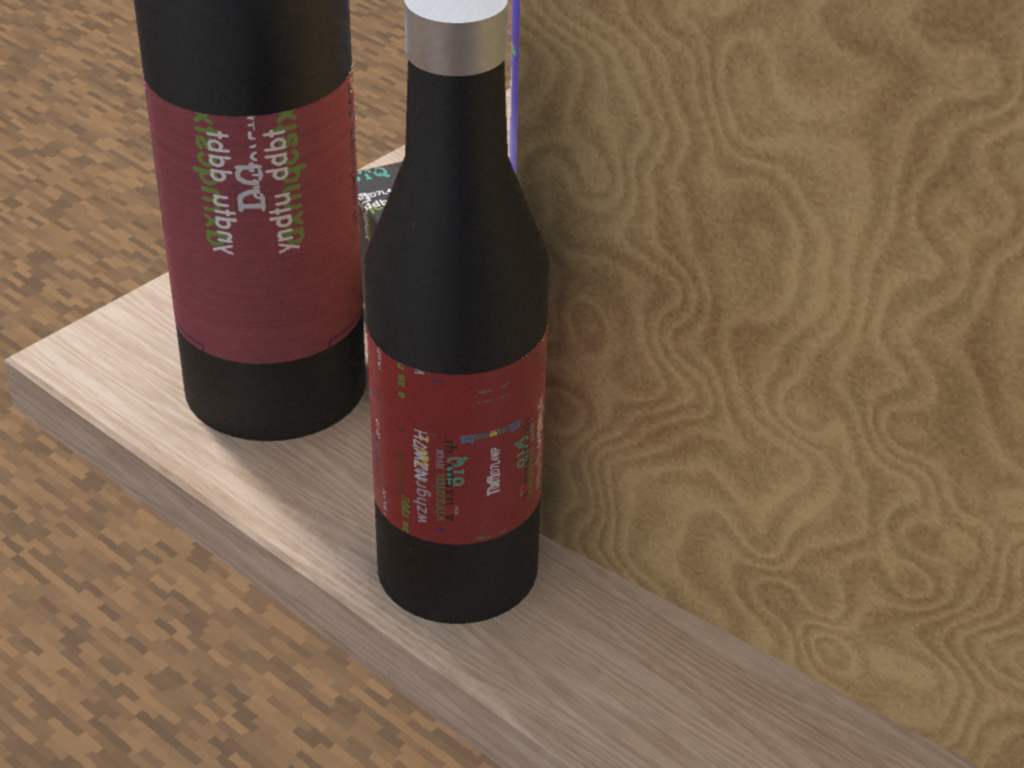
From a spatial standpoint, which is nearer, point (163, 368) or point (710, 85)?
point (710, 85)

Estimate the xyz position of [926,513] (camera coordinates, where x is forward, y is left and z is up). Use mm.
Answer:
(543, -128, -40)

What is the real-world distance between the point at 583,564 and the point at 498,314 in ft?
0.471

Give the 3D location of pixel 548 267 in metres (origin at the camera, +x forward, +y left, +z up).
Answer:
(0.566, -0.012, 0.038)

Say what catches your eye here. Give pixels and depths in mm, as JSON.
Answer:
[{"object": "bottle", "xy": [457, 334], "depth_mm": 549}]

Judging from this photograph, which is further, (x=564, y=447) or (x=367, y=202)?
(x=367, y=202)

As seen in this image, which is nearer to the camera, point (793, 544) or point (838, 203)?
point (838, 203)

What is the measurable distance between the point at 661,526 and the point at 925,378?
0.137m

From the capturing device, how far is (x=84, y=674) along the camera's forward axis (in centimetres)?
156.8

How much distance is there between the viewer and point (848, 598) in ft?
1.915

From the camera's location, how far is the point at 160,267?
205.5 centimetres

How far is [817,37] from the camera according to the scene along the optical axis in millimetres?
480

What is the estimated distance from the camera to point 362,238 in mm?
731

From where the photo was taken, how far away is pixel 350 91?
0.643m

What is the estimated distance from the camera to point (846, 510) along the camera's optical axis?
0.564 meters

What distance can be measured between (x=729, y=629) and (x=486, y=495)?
106mm

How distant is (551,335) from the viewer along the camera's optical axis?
1.994 feet

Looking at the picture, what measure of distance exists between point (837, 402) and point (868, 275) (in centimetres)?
4.9
